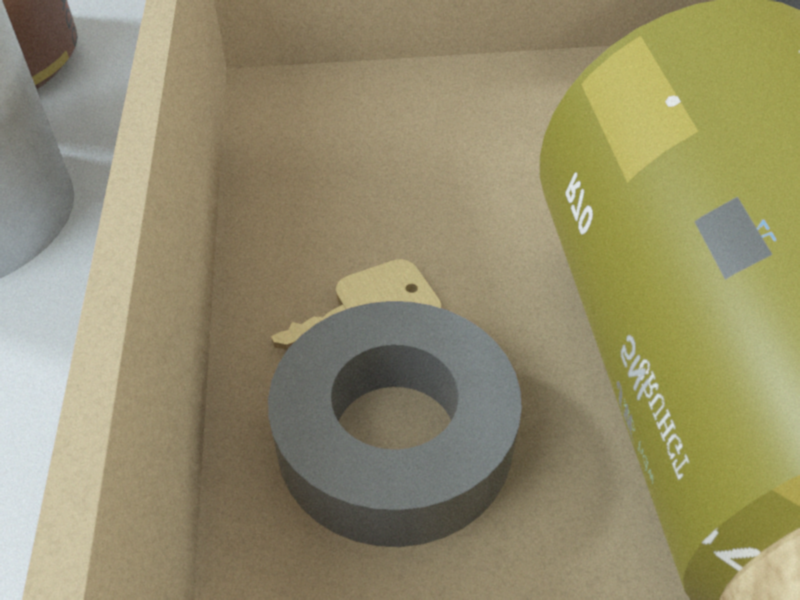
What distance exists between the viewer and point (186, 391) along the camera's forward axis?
19.7 centimetres

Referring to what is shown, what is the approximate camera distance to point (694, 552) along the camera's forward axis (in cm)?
14.5

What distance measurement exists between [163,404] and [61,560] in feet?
0.186

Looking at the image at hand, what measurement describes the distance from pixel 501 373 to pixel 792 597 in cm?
9.1

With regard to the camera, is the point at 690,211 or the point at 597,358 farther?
the point at 597,358

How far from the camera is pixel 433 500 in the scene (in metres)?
0.181

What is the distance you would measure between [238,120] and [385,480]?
179 millimetres

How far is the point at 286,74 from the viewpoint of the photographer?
0.333 m

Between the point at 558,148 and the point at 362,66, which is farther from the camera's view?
the point at 362,66

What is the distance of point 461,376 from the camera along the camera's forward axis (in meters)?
0.204

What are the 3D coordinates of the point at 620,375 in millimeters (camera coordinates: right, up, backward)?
(49, -17, -177)

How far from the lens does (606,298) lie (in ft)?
0.599

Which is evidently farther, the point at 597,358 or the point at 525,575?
the point at 597,358

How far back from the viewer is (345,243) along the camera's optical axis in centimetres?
26.5

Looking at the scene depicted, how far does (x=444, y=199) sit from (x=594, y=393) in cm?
9.1

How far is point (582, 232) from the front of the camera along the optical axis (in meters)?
0.196

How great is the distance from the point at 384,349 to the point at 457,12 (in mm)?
177

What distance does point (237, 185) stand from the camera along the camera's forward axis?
285 millimetres

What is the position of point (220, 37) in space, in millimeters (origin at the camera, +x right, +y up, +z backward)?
(-72, 106, -324)

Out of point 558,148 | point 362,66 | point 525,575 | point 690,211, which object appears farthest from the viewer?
point 362,66

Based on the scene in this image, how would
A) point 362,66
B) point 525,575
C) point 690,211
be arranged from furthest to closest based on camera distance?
1. point 362,66
2. point 525,575
3. point 690,211

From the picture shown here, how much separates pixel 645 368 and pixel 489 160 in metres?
0.146

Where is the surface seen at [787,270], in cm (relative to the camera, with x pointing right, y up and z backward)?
(7.0, 0.5, -14.4)
